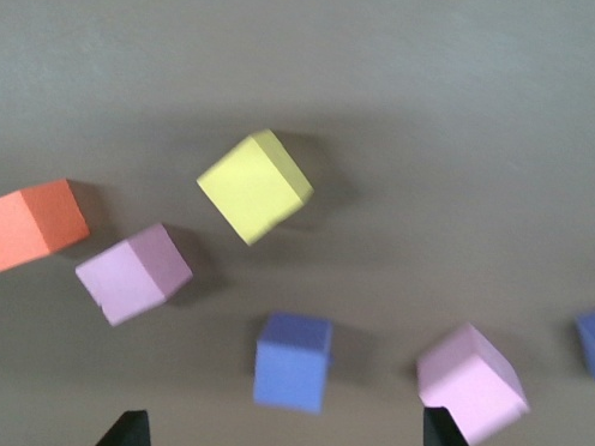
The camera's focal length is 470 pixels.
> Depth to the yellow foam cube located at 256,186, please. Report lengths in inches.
13.8 inches
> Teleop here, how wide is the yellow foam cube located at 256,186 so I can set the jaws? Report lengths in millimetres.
71 millimetres
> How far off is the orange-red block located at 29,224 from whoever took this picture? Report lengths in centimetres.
39.5 centimetres
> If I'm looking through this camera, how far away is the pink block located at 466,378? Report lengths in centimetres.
37.5 centimetres
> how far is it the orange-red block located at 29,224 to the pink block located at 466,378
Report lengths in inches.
15.3 inches
